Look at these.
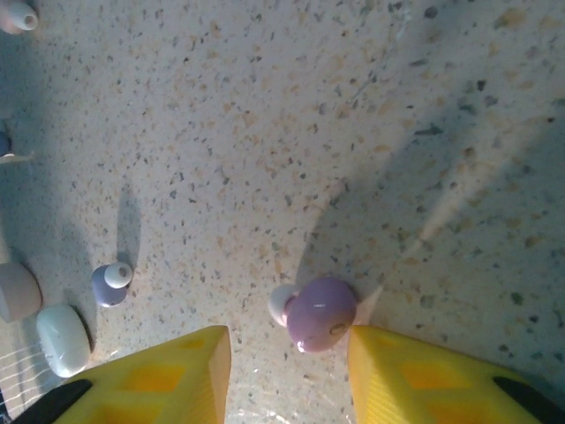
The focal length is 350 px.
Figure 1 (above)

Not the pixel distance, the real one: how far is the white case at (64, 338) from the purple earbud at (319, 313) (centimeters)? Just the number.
20.2

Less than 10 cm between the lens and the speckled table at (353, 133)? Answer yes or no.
yes

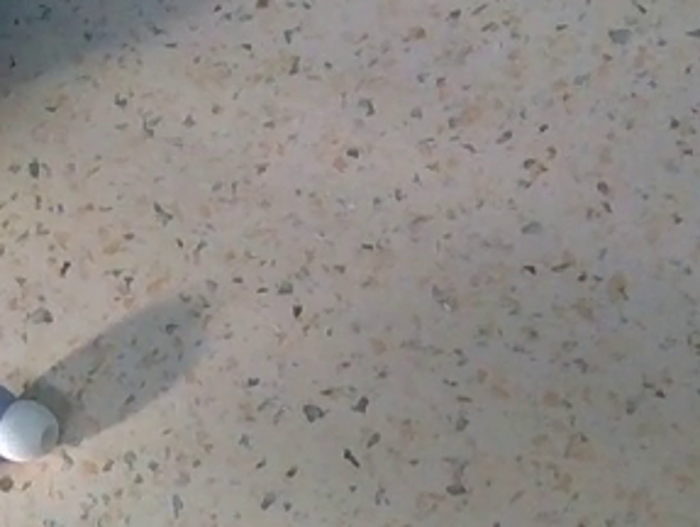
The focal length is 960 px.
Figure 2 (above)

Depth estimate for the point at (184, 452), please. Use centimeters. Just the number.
19.1

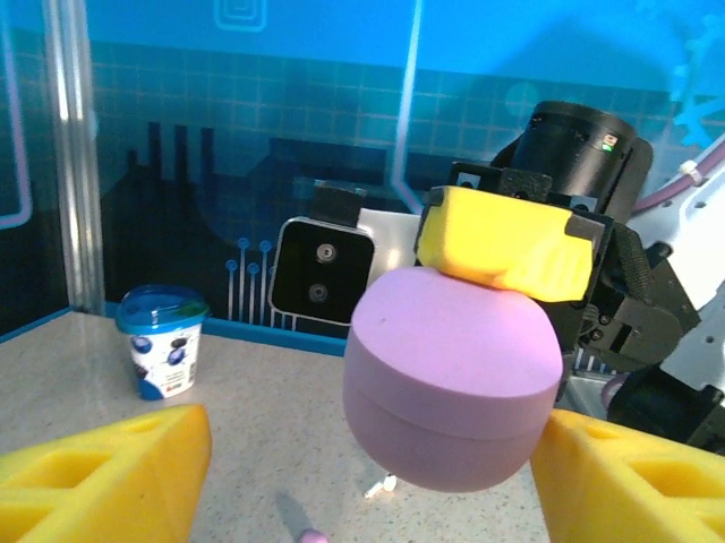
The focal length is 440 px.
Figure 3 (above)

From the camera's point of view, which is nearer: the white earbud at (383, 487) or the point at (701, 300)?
point at (701, 300)

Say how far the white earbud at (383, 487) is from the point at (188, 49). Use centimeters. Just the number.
62.9

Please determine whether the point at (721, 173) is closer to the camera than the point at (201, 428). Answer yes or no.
no

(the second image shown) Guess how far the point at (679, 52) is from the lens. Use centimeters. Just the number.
18.2

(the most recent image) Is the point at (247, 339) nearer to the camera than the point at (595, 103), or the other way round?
point at (595, 103)

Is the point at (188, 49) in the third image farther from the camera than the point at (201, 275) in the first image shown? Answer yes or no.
yes

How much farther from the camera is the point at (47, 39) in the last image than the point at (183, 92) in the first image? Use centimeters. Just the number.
50.2

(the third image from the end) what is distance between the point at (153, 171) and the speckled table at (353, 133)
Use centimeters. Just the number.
9.1

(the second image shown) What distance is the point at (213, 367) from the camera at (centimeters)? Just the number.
19.5

